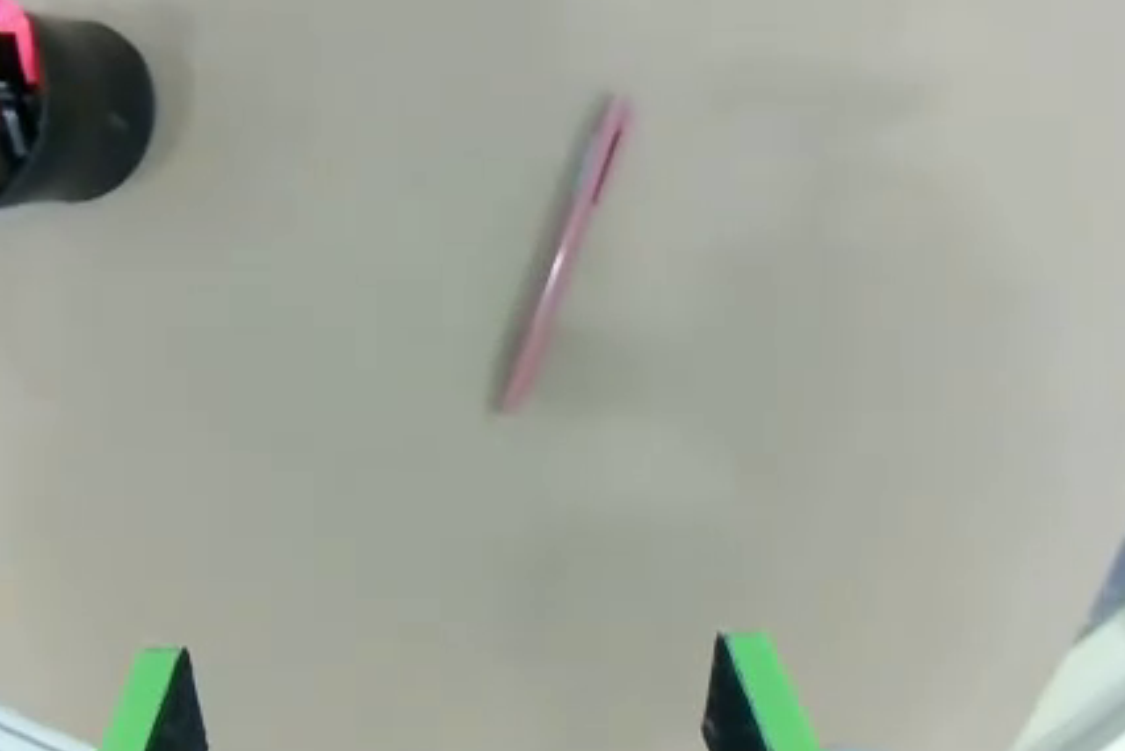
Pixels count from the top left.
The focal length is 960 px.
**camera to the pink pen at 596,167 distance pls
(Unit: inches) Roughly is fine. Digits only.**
15

